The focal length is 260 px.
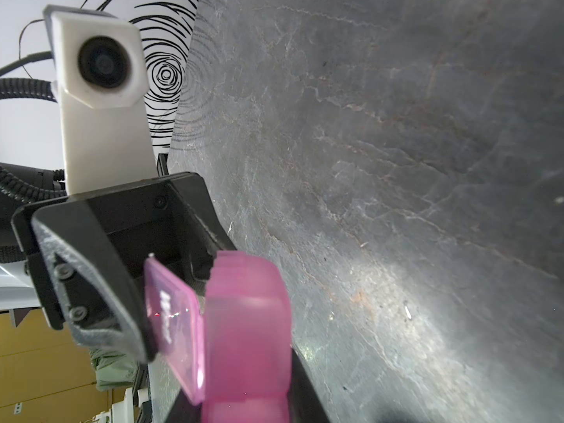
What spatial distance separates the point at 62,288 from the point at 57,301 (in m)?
0.027

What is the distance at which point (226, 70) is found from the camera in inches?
12.63

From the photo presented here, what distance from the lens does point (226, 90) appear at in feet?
1.050

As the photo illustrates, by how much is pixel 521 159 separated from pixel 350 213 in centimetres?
7.9

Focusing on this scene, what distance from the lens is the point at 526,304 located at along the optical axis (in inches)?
4.34

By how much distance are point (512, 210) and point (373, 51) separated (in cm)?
10.4

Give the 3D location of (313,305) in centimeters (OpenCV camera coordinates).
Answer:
(2.1, 6.4, 19.6)

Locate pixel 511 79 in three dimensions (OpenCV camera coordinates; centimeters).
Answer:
(8.6, -4.7, 11.4)

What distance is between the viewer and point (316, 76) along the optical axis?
19.6 centimetres

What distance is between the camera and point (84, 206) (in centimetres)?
10.4

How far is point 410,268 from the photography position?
0.143m

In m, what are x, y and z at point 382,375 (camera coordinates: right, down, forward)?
(0.054, 0.084, 0.154)

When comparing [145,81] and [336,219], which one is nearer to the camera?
[145,81]

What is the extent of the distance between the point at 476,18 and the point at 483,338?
0.124m

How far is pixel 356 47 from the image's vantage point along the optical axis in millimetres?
170

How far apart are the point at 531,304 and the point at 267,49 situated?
24.6cm

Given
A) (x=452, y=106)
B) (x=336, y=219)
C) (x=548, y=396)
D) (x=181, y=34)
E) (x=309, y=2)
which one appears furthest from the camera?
(x=181, y=34)

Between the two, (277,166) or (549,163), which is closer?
(549,163)

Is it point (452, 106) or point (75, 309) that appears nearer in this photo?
point (75, 309)

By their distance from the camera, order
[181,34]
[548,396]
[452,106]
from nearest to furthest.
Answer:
[548,396] → [452,106] → [181,34]

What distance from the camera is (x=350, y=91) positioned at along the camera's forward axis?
6.82 inches

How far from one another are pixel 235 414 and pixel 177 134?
519 millimetres

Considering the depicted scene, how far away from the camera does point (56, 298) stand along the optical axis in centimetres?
12.1
